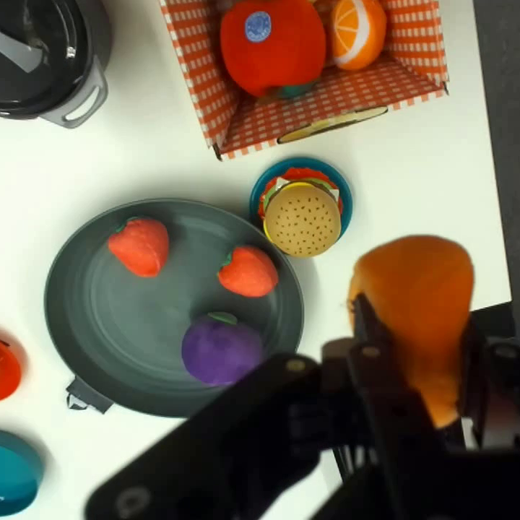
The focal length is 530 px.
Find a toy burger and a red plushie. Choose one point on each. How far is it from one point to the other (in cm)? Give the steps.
Toy burger: at (302, 217), depth ≈ 46.4 cm
Red plushie: at (273, 48), depth ≈ 38.4 cm
Offset in the image plane ≈ 11.8 cm
Depth offset = 46.4 - 38.4 = 8.0 cm
Straight-line distance = √(offset in the image plane² + depth offset²) = √(11.8² + 8.0²) = 14.3 cm
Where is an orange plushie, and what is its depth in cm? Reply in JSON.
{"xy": [420, 282], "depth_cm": 14.9}
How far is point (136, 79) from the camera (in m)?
0.461
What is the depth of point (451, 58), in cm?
47.9
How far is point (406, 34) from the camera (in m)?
0.415
